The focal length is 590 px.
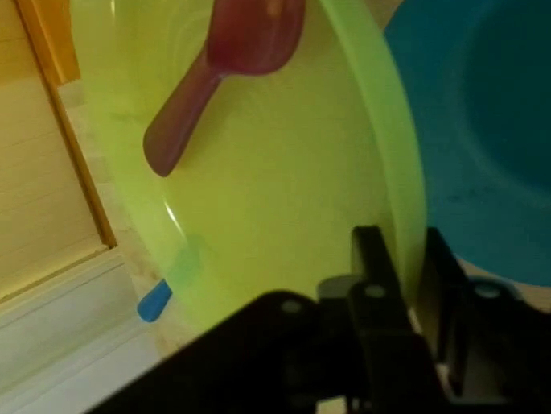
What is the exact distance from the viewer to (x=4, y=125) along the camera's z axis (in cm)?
269.1

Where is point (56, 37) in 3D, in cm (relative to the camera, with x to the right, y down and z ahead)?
(-92.4, -71.7, 251.2)

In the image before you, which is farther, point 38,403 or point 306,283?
point 38,403

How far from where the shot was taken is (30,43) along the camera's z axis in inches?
107.77

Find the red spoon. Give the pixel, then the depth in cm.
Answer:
(259,0), 18.2 cm

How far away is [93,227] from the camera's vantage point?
2.963 metres

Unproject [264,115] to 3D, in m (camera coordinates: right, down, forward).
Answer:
(-0.004, -0.034, 0.222)

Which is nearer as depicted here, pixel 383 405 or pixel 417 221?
pixel 383 405

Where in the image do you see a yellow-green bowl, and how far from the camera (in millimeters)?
(283, 154), 220 millimeters

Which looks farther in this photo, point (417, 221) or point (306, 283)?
point (306, 283)

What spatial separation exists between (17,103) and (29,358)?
4.553ft

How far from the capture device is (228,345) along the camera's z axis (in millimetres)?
107

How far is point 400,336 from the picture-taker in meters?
0.103

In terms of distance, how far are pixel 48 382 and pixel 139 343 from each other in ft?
1.032

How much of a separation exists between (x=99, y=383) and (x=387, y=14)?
1899 mm

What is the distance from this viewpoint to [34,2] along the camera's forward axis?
99.85 inches

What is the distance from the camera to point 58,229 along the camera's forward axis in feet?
9.386

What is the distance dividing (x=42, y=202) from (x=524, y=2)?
2861mm

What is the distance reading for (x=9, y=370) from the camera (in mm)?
1751
